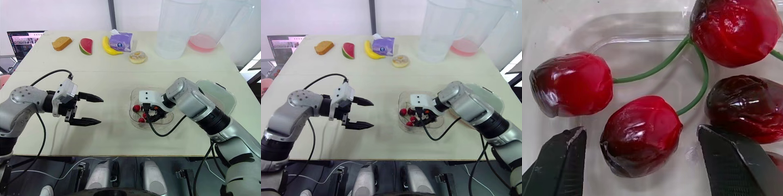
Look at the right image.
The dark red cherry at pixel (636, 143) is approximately 0.029 metres in width.
